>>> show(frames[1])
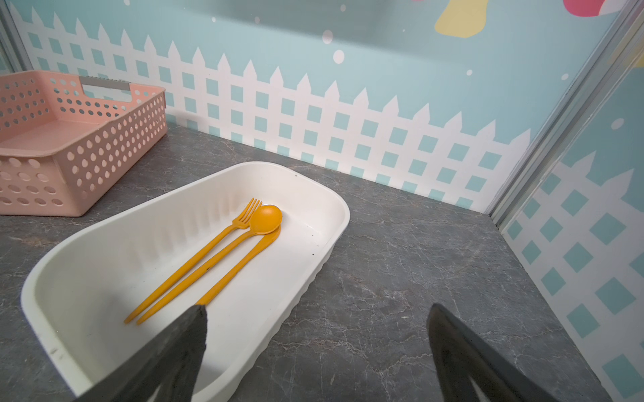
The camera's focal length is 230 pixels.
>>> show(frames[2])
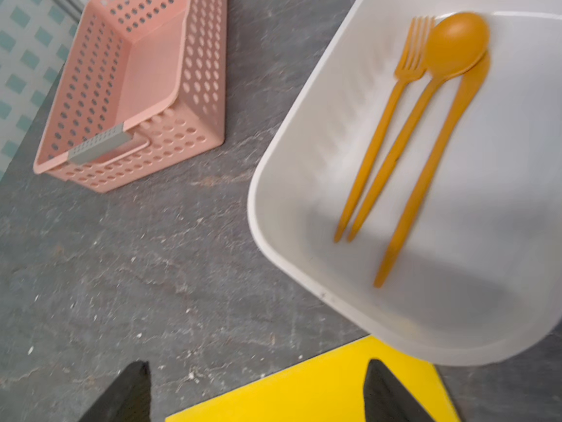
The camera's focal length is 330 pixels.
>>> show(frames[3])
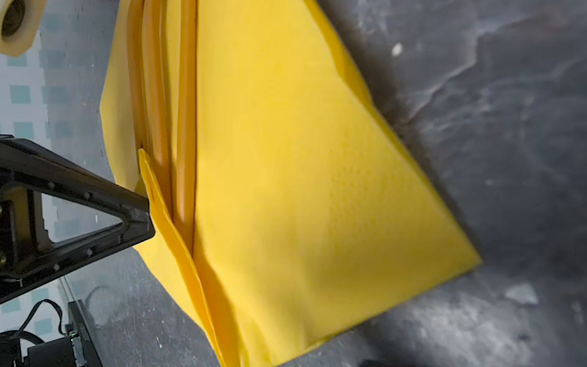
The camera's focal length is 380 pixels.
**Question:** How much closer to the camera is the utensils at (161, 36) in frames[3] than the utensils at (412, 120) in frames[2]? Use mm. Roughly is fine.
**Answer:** 82 millimetres.

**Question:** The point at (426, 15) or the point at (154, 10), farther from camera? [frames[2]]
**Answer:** The point at (154, 10).

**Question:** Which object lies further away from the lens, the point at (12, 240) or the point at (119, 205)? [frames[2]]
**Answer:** The point at (12, 240).

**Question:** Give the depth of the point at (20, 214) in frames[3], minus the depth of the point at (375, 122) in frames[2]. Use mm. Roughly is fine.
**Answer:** -110 millimetres.

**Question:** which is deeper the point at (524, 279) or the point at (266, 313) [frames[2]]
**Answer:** The point at (266, 313).

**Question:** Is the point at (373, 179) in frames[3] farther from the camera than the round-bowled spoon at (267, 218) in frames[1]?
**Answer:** No.

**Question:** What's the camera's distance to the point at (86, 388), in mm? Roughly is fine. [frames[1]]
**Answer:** 107 millimetres.

